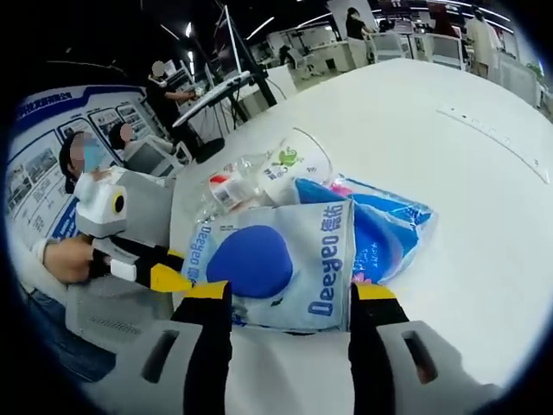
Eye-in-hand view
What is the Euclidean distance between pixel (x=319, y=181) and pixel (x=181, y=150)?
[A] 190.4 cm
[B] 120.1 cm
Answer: A
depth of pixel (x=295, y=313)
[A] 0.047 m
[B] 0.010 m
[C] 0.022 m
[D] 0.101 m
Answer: D
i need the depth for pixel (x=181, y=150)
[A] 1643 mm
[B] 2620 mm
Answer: A
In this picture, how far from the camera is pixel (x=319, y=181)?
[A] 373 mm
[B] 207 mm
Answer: B
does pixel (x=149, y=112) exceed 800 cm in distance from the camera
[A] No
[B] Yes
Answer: A
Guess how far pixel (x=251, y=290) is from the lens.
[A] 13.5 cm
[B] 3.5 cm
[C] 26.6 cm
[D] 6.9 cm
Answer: A
